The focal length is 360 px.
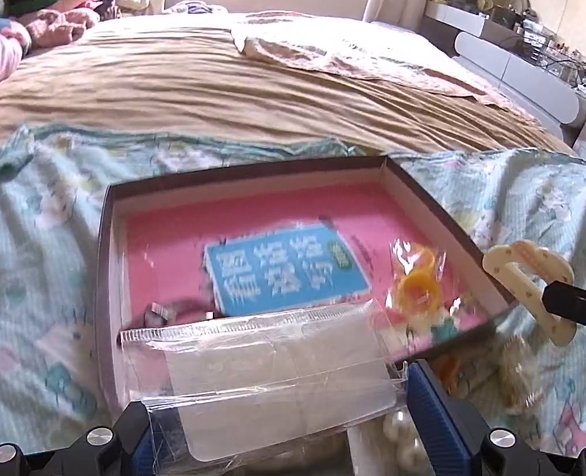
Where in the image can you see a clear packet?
[415,287]

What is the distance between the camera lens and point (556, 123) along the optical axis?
4.202 ft

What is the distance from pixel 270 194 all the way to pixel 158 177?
0.380ft

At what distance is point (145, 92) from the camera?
1.944 ft

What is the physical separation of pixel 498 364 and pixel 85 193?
1.421 ft

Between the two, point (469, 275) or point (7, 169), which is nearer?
point (469, 275)

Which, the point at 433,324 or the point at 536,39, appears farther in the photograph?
the point at 536,39

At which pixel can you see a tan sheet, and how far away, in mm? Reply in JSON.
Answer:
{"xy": [214, 83], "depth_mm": 623}

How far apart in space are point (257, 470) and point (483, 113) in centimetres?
84.7

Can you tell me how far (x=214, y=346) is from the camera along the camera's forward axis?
9.7cm

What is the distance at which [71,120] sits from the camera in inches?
19.42

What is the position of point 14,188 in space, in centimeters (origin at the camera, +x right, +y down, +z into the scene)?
(-35.8, -7.6, 35.3)

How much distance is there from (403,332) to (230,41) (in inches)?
38.29

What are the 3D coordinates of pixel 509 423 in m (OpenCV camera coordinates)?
(0.163, 0.134, 0.203)

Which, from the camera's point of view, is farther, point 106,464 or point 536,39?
point 536,39

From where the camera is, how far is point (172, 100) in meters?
0.56

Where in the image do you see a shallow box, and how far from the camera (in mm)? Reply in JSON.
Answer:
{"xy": [241, 171], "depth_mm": 346}

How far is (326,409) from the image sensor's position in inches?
3.57

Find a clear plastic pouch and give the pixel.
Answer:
[276,366]

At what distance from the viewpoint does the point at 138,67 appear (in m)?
0.71

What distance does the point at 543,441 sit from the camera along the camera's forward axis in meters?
0.18
